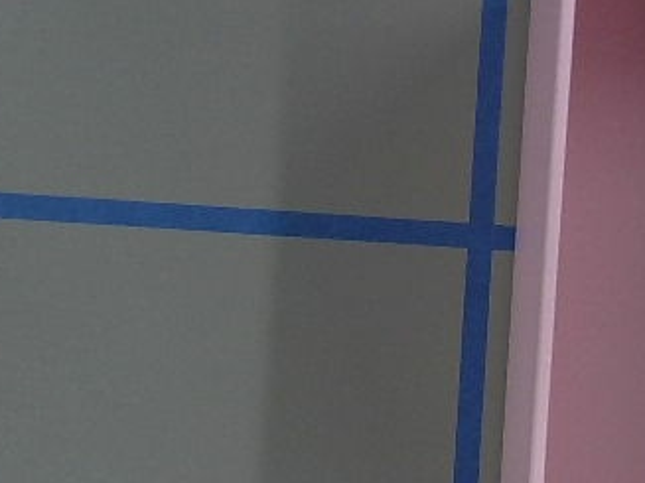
I'd like to know the distance between the surface at <324, 44> and the surface at <170, 361>. -> 139 millimeters
What's the camera depth reading for the surface at <405, 123>? -> 365 millimeters
How far is the surface at <324, 44> from me, looking through this camera? -> 369 millimeters
How far into the scene is the surface at <456, 292>, counting from the camera? -> 359 millimeters
What distance separates the surface at <332, 117> from the camera? -> 366 millimeters
What distance is the surface at <367, 2> from the camera at? -> 369 millimeters
